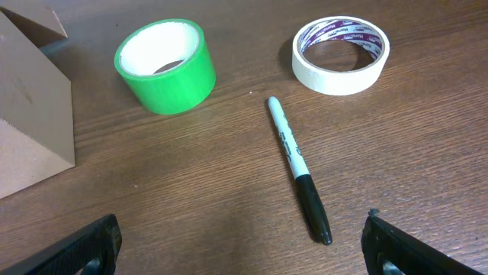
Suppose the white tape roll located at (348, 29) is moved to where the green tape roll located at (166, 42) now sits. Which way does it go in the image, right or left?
Left.
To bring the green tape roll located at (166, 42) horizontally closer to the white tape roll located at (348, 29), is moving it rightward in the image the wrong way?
No.
